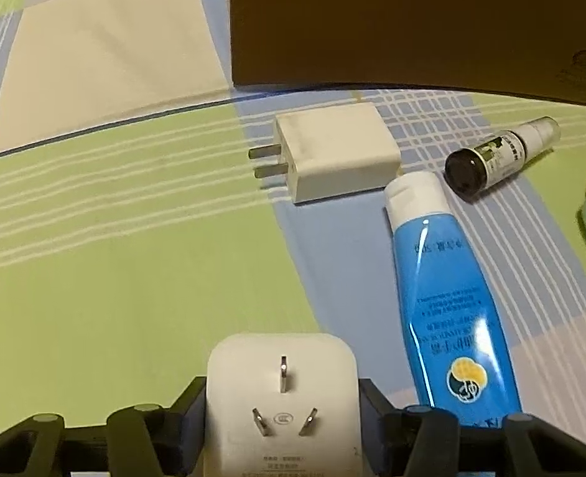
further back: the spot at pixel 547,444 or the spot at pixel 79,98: the spot at pixel 79,98
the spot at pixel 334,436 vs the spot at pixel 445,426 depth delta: 0.038 m
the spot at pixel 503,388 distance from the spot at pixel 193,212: 0.156 m
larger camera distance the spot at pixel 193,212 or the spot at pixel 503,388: the spot at pixel 193,212
